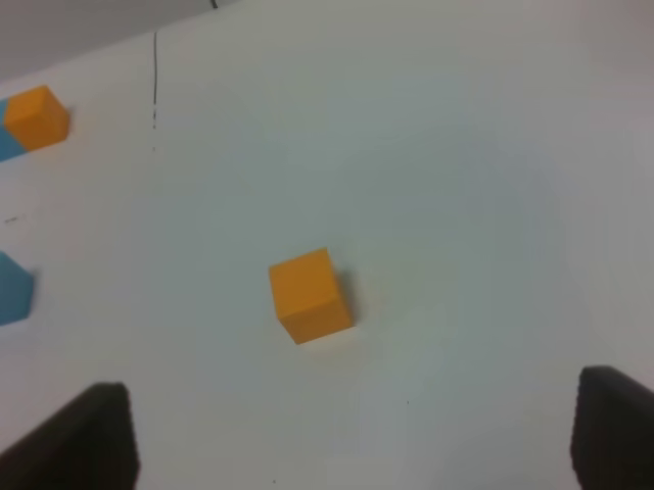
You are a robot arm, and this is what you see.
approach-axis distance from the gripper tips to the loose orange cube (centimetres)	24
